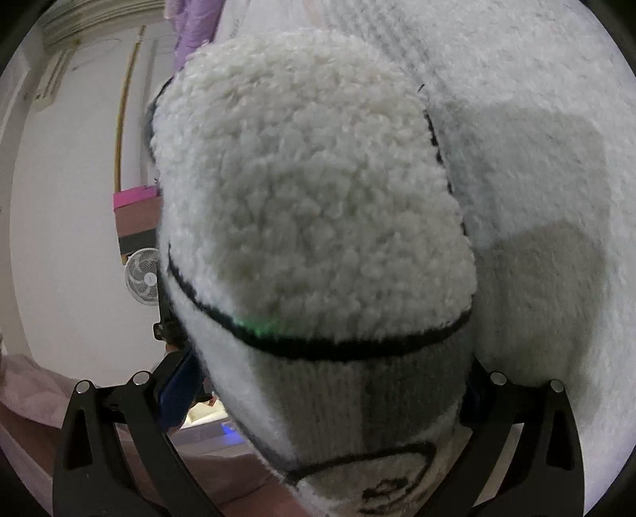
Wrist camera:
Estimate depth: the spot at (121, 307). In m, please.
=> ~1.430 metres
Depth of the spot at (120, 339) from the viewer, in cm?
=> ~140.6 centimetres
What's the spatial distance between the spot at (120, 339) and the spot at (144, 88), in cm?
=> ~229.7 centimetres
